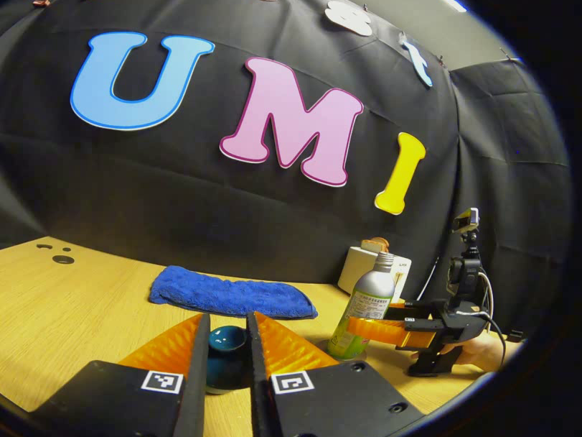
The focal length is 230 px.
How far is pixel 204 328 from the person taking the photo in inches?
4.45

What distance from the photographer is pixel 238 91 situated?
1.635 feet

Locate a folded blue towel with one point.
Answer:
[230, 296]

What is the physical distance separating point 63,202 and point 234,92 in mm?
557

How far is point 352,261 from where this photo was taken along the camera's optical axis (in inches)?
28.74

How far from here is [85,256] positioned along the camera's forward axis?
0.413m

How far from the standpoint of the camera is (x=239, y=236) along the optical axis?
0.592 metres

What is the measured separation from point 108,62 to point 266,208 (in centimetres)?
63.3

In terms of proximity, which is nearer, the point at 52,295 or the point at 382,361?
the point at 52,295

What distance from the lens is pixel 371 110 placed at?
0.683m

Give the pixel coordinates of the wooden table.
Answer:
(21, 306)

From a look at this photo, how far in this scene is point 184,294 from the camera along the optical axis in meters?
0.367

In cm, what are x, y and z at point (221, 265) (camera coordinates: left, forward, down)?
(18.3, 59.7, 14.6)

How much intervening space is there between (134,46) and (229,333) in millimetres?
717

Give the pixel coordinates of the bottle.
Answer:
(370,300)

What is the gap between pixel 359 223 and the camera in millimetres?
738

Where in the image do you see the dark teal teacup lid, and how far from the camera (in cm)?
(226, 353), 10.5 cm

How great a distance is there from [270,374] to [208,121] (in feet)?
1.844

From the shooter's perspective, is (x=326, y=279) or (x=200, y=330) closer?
(x=200, y=330)

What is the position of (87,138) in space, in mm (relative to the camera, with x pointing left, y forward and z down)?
(467, 361, -221)

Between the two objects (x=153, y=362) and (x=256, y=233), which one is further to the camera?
(x=256, y=233)
